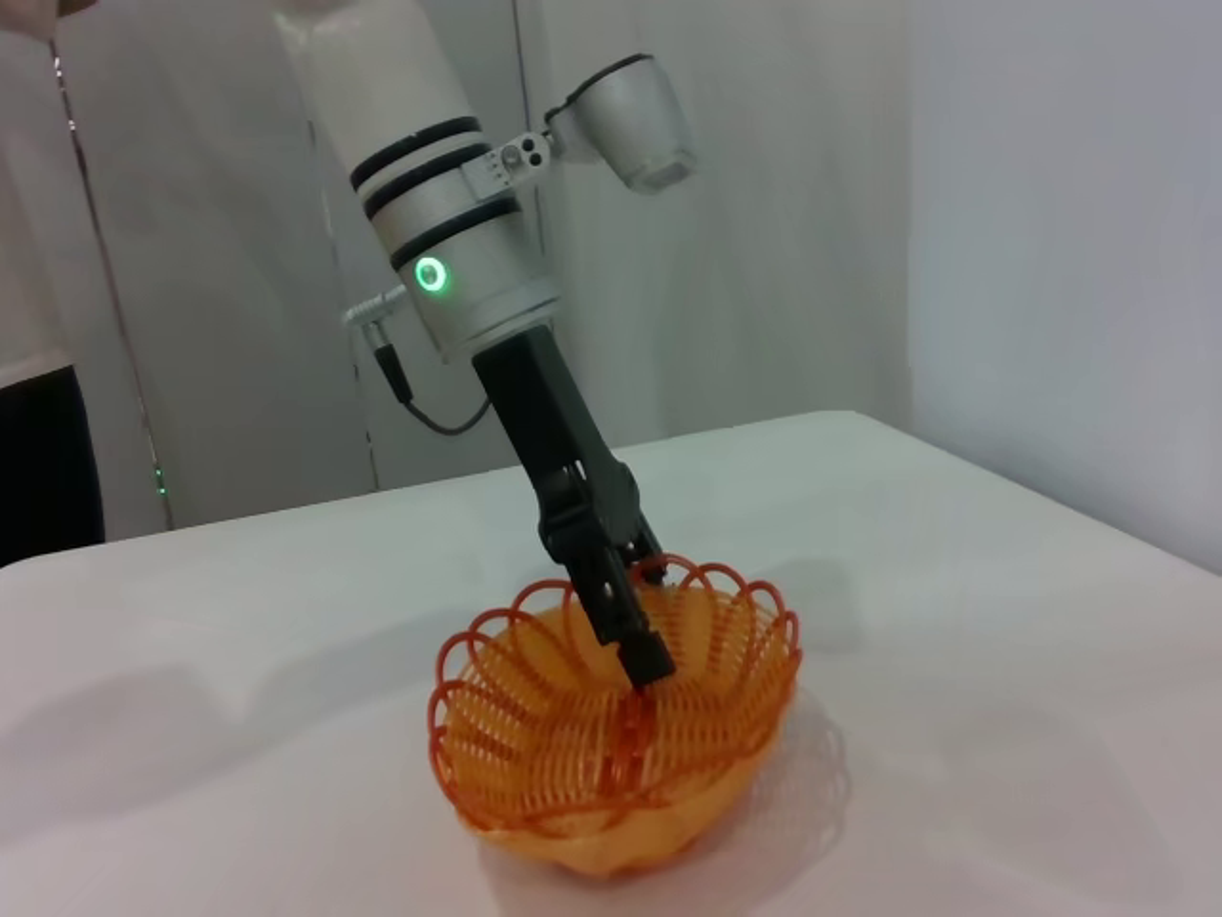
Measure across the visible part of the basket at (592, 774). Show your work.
True size ≈ 13.9 cm
Edge pixels: (432, 758), (795, 683)
Size in pixels = √((795 − 432)² + (758 − 683)²) = 371 px
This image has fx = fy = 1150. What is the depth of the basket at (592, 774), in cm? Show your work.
Distance = focal length × true size / size in pixels = 1150 × 13.9 / 371 = 43.1 cm
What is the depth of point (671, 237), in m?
1.597
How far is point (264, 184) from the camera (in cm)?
197.0
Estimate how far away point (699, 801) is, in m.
0.373
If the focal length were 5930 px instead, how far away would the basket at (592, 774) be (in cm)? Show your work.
Distance = focal length × true size / size in pixels = 5930 × 13.9 / 371 = 222.2 cm
